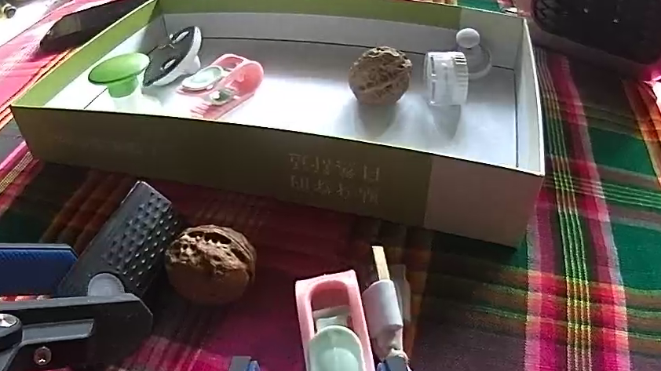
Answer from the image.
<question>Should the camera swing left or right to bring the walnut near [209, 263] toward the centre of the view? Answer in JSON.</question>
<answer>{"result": "left"}</answer>
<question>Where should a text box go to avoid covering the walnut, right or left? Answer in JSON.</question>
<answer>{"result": "right"}</answer>
